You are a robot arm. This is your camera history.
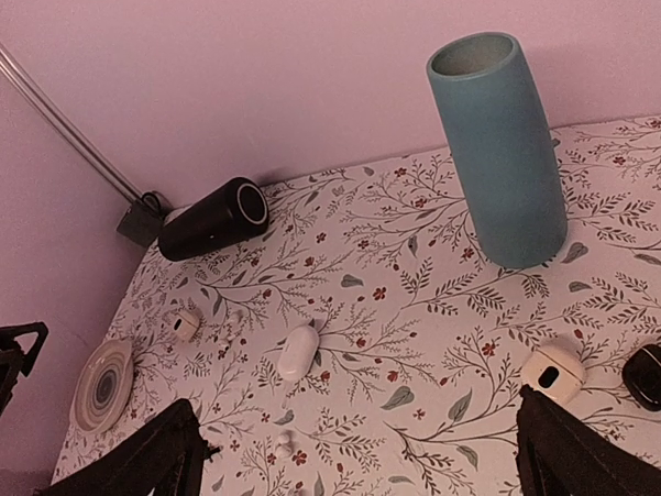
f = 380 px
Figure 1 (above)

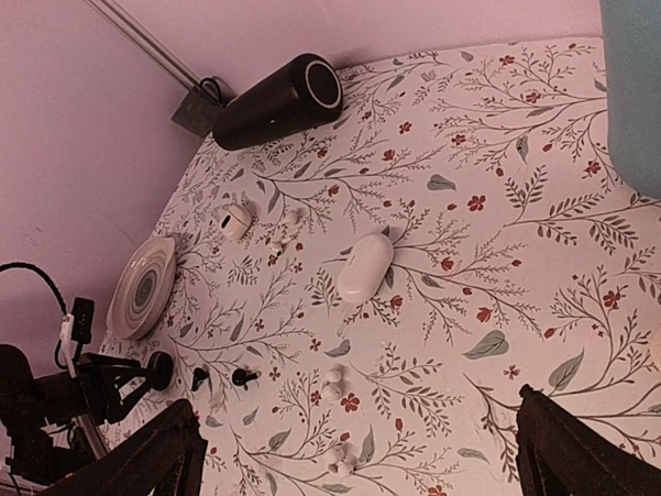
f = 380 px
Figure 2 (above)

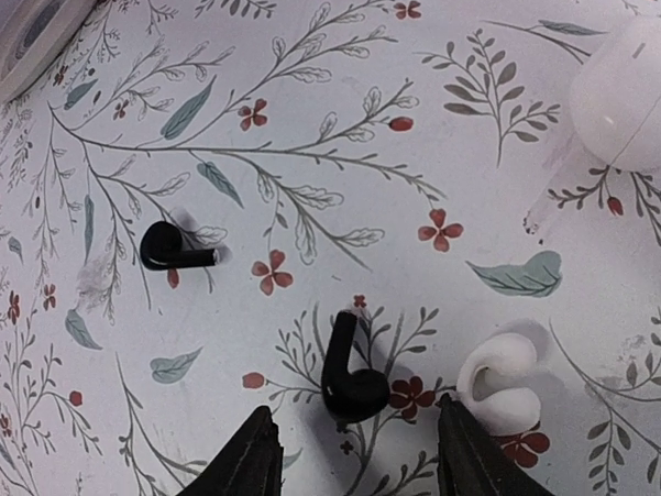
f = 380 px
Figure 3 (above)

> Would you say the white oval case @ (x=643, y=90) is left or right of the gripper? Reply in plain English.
In the photo, the white oval case @ (x=643, y=90) is found to the right of the gripper.
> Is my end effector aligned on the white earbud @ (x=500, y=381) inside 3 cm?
no
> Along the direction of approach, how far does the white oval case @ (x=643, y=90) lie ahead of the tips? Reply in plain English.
Along the tool axis, the white oval case @ (x=643, y=90) sits beyond the tool tip by 2.8 cm.
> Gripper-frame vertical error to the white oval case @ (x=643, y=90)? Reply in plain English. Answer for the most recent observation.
In the tool frame, the up-or-down offset from the tool line to the white oval case @ (x=643, y=90) is 8.9 cm up.
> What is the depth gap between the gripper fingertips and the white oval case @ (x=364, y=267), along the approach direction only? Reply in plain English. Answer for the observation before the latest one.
The forward offset of the white oval case @ (x=364, y=267) from the gripper's fingertips along the gripper's axis is 21.3 cm.
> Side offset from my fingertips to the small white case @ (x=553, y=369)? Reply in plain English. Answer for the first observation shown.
Compared with the fingertips, the small white case @ (x=553, y=369) sits off to the side by 16.0 cm to the right.
